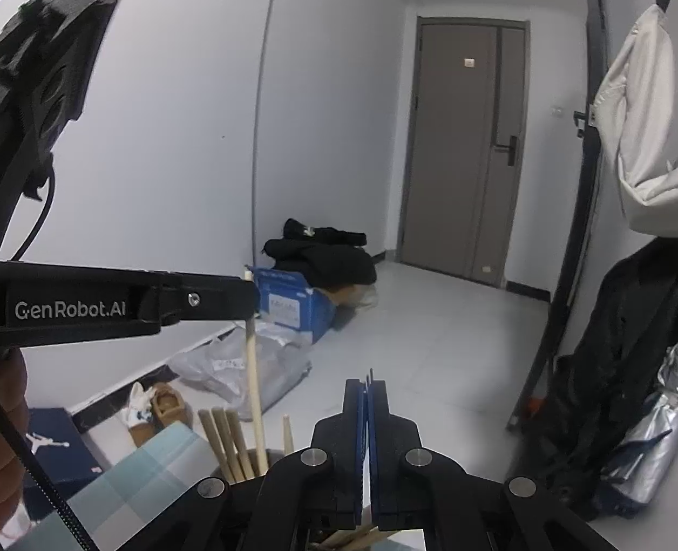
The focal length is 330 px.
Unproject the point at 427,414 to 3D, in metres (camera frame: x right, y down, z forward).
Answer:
(0.289, 0.460, 1.009)

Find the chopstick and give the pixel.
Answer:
(255,372)

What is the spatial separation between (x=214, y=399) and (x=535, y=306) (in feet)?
6.41

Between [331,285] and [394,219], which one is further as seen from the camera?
[394,219]

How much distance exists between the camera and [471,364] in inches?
51.29

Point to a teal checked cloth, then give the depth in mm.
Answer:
(141,474), 299 mm

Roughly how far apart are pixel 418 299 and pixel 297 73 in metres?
1.41

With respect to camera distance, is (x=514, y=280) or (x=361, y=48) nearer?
(x=361, y=48)

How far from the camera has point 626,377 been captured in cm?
24.8

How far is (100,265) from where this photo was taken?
2.645 ft

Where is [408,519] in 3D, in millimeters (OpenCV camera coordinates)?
(15, 56, 60)

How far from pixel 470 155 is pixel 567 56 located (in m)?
1.09

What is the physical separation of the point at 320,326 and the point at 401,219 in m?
1.40

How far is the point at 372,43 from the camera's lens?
174.4 cm

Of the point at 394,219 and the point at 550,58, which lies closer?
the point at 550,58

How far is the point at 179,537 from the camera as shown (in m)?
0.05

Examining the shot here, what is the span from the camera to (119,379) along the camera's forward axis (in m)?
0.90

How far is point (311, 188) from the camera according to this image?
164.1cm

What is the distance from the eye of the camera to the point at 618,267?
0.35 meters
